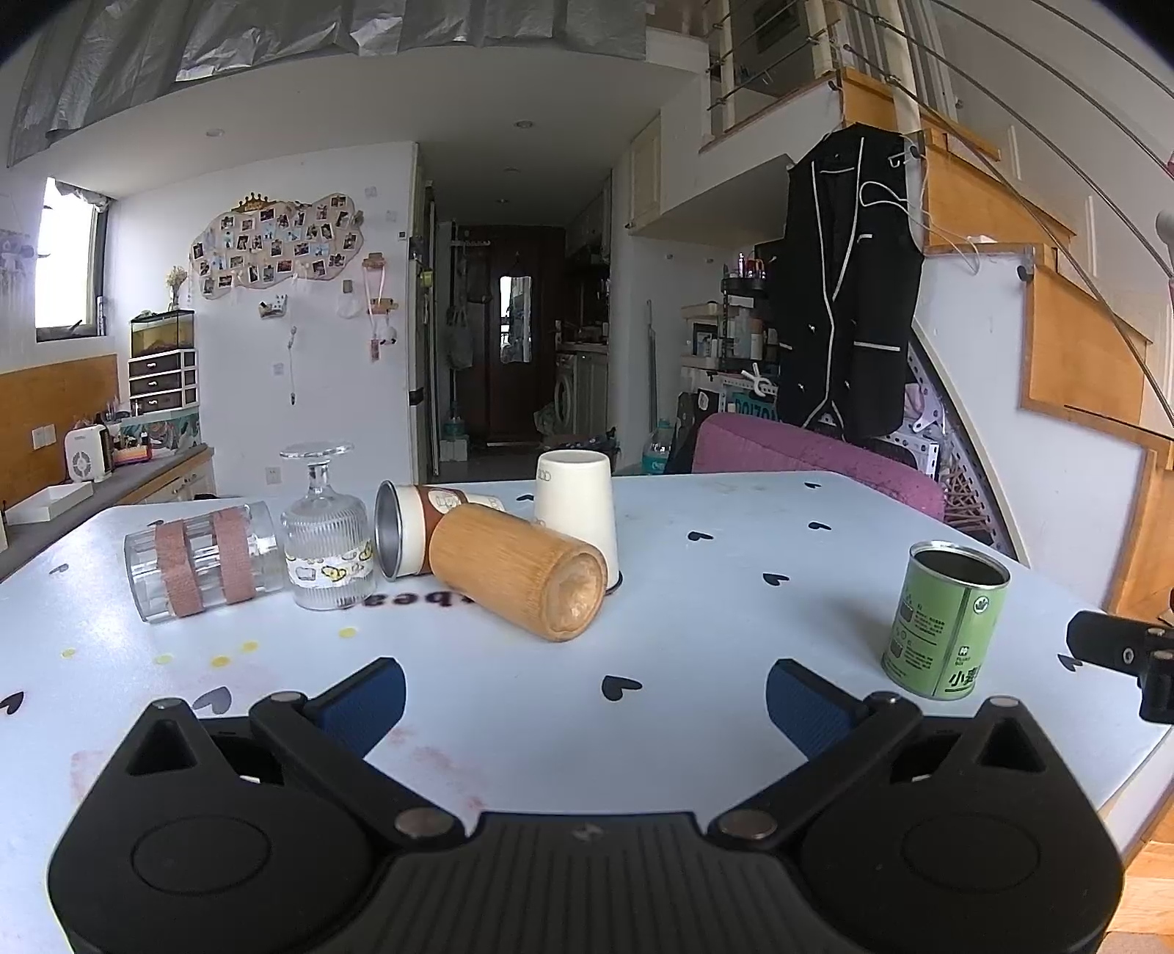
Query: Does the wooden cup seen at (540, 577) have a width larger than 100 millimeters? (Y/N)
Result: N
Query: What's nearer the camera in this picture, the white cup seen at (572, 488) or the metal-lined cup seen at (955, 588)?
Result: metal-lined cup
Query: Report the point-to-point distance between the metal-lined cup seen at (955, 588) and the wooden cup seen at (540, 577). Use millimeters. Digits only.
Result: 253
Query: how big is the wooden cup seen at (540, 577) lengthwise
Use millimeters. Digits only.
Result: 134
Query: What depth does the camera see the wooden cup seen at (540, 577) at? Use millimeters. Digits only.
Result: 333
